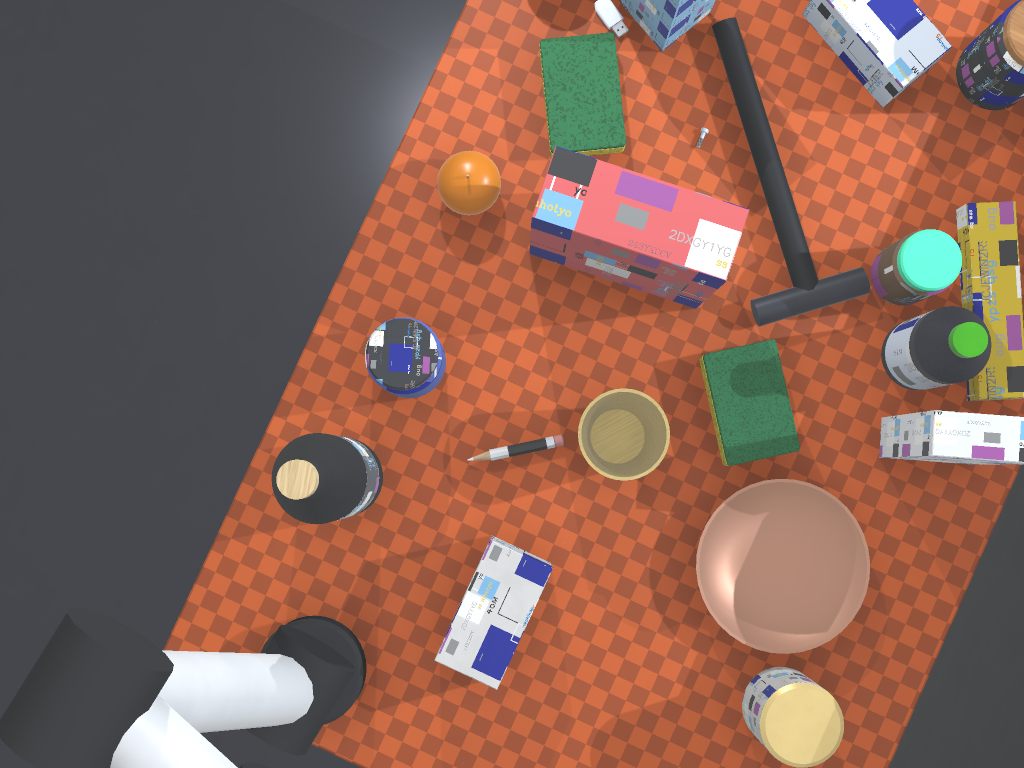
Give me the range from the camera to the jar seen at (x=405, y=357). Approximately 1.30 m.
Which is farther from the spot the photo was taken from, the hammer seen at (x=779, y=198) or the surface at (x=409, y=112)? The surface at (x=409, y=112).
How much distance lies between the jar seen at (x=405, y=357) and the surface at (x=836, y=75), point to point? Approximately 0.51 m.
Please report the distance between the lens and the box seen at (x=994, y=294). Approximately 1.37 m.
